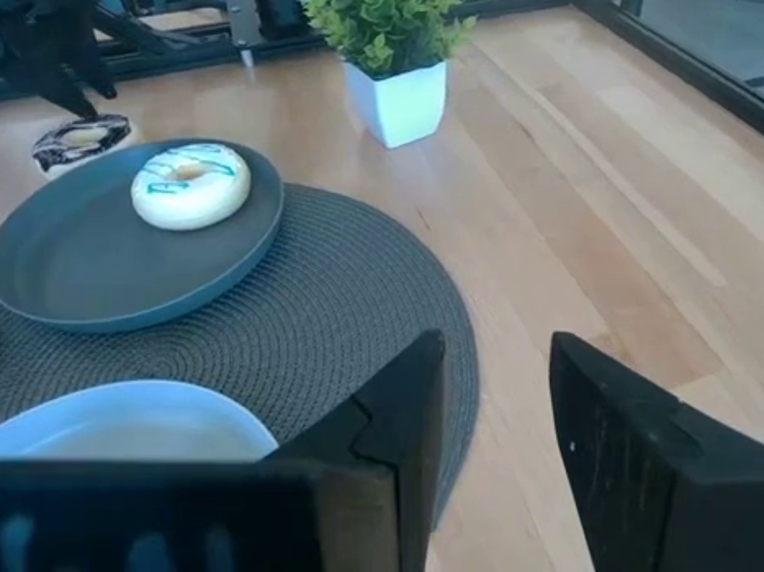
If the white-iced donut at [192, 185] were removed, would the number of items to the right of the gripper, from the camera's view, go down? no
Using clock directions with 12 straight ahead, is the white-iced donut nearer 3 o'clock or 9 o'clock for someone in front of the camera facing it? 3 o'clock
